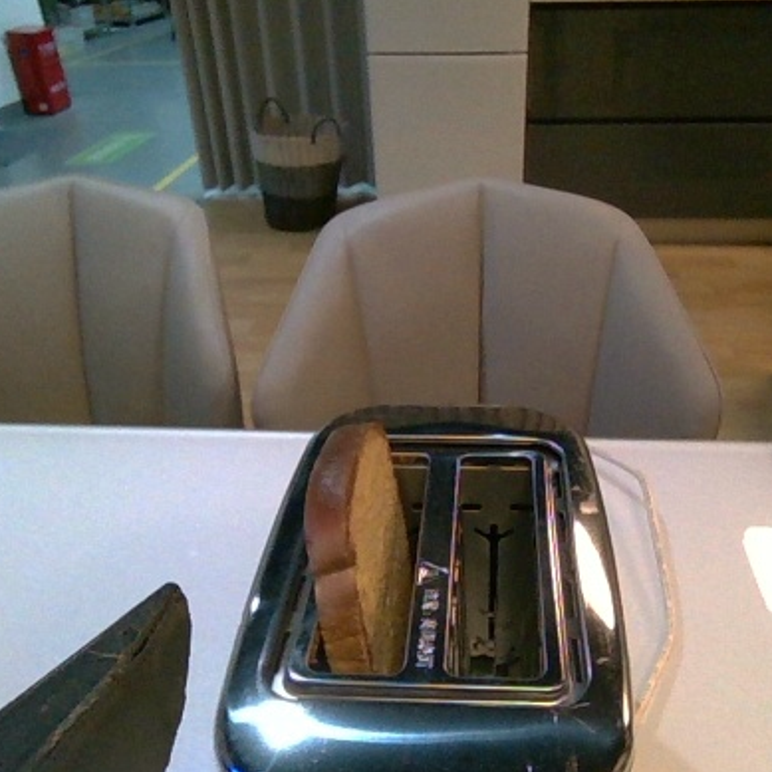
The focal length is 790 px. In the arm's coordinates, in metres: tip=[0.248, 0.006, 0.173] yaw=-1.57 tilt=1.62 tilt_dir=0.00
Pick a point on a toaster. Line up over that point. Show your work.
Toaster: at (431, 691)
Spot straight below the gripper: below the picture
Gap right in the picture ≈ -0.017 m
Gap up in the picture ≈ 0.132 m
Picture right, in the arm's axes = (cos(yaw), sin(yaw)) = (cos(-1.57), sin(-1.57)) = (0.001, -1.000)
Picture up, in the arm's axes = (-sin(yaw), cos(yaw)) = (1.000, 0.001)
Move = gap right × picture right + gap up × picture up = -0.017 × (0.001, -1.000) + 0.132 × (1.000, 0.001) = (0.132, 0.017) m
New position = tip + move = (0.248, 0.006) + (0.132, 0.017) = (0.380, 0.023) m
Length of the move = √(0.132² + 0.017²) = 0.133 m
Lined up before moving (within 0.02 m)? 0.133 ≥ 0.02, so no
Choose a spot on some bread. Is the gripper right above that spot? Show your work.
Bread: at (360, 552)
Spot straight below the gripper: below the picture
Gap right in the picture ≈ -0.046 m
Gap up in the picture ≈ 0.181 m
Picture right, in the arm's axes = (cos(yaw), sin(yaw)) = (cos(-1.57), sin(-1.57)) = (0.001, -1.000)
Picture up, in the arm's axes = (-sin(yaw), cos(yaw)) = (1.000, 0.001)
Move = gap right × picture right + gap up × picture up = -0.046 × (0.001, -1.000) + 0.181 × (1.000, 0.001) = (0.181, 0.046) m
New position = tip + move = (0.248, 0.006) + (0.181, 0.046) = (0.429, 0.052) m
Length of the move = √(0.181² + 0.046²) = 0.187 m
Lined up (within 0.02 m)? 0.187 ≥ 0.02, so no
